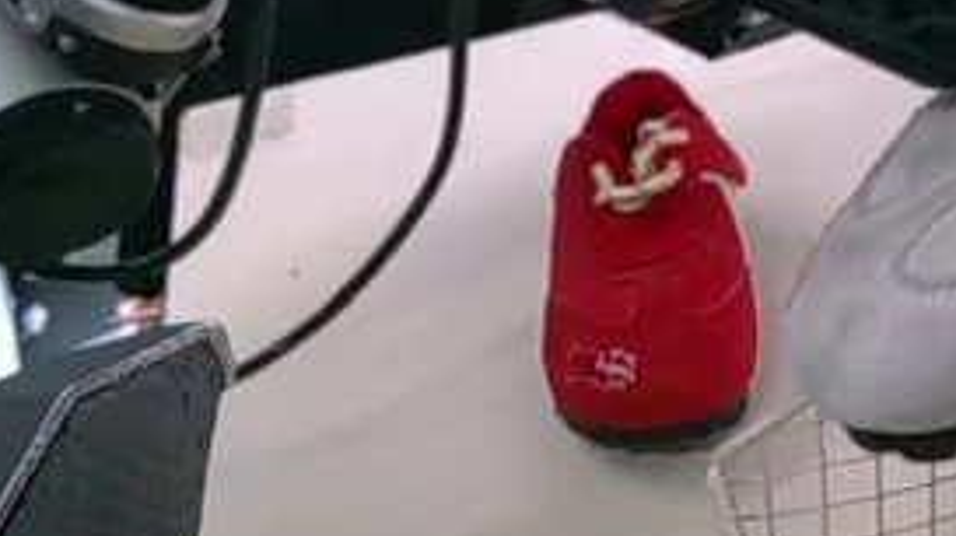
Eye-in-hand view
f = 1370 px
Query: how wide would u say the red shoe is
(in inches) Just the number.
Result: 2.7
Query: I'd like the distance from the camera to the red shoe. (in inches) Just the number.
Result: 17.6
